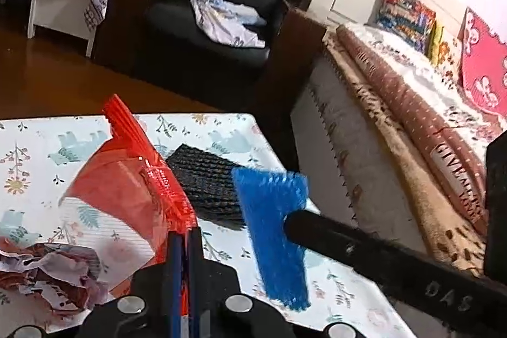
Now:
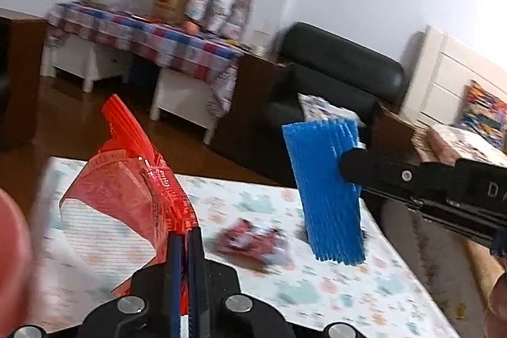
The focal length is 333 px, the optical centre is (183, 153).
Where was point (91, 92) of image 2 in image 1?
out of view
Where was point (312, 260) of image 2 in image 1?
hidden
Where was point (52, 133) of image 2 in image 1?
out of view
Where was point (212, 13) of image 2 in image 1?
out of view
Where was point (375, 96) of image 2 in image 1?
out of view
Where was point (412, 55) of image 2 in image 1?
out of view
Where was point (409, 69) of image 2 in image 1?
out of view
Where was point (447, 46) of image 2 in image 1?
out of view
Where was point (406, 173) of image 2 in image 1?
moved
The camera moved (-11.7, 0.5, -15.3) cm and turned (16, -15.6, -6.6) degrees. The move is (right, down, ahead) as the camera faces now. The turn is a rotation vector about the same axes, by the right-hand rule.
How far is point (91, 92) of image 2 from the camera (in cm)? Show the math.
In image 1: out of view, so can't triangulate
Estimated depth ≈ 206.2 cm
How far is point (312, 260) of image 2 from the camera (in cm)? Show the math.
In image 1: hidden, so can't triangulate
Estimated depth ≈ 39.0 cm
